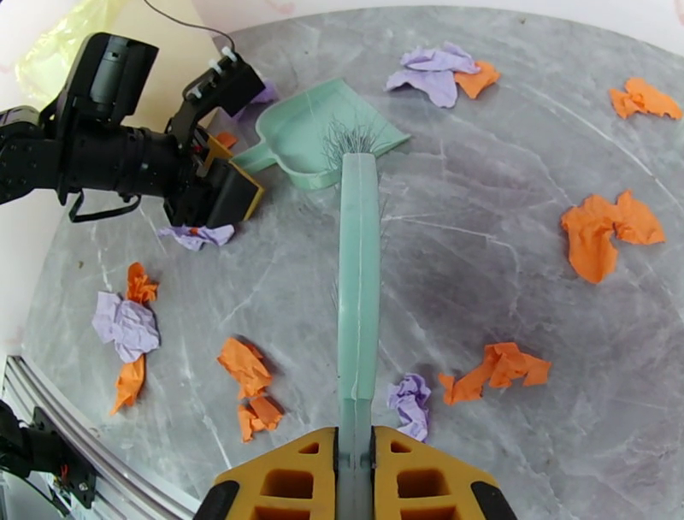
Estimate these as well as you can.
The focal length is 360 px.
How far would I have to move to get from the spot at pixel (328,130) to the spot at pixel (342,431) in a straight line in centimetres? approx. 35.2 cm
From the matching hand brush seen at (357,283), how far is the grey marble table seen at (479,215) in centimetres? approx. 24.6 cm
In this photo, does the spot at pixel (328,130) lie less than 70 cm from the point the shot was taken from? Reply YES or NO. YES
Measure how far the spot at pixel (215,433) and the spot at pixel (329,338) are from each other. Report lengths in centimetres. approx. 13.8 cm
Let me know whether the matching hand brush seen at (357,283) is farther from the camera than 20 cm. Reply YES or NO. NO
From the viewpoint of this shot, is the grey marble table seen at (479,215) under 20 cm away? Reply YES or NO. NO
